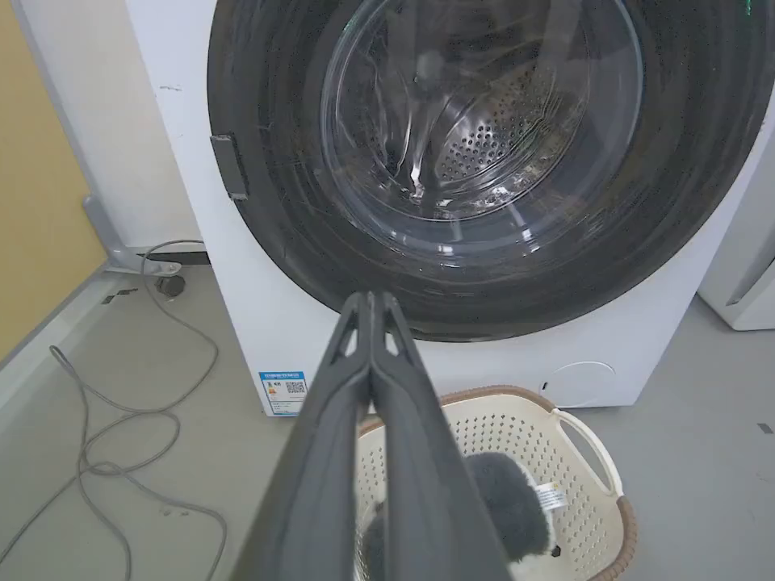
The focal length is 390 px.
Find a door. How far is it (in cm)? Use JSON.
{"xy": [270, 243], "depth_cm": 42.0}
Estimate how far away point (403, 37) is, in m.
0.363
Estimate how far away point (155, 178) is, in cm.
96.2
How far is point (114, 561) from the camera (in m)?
0.522
